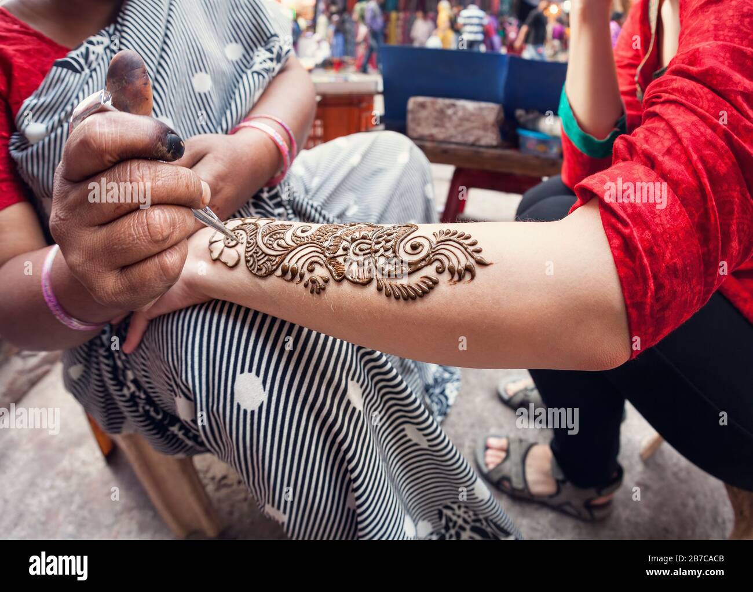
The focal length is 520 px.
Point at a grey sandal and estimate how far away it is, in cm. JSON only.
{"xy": [565, 488], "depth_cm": 67.7}
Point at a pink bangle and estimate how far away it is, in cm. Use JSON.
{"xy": [57, 304], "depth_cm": 42.3}
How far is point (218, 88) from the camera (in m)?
0.549
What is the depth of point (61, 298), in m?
0.418
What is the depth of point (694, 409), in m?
0.428
